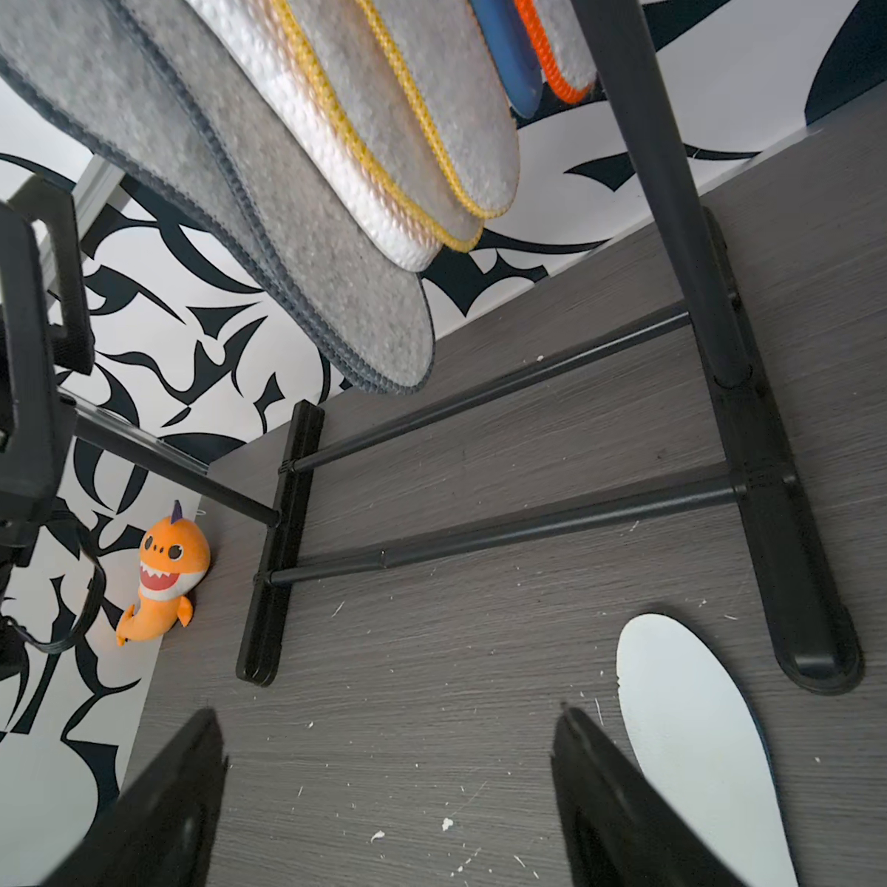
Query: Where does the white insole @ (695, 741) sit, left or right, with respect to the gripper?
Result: The white insole @ (695, 741)? right.
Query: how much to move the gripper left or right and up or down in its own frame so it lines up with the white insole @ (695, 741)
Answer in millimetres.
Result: It's 186 millimetres right and 204 millimetres down.
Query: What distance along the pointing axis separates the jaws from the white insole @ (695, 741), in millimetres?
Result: 141 millimetres more.
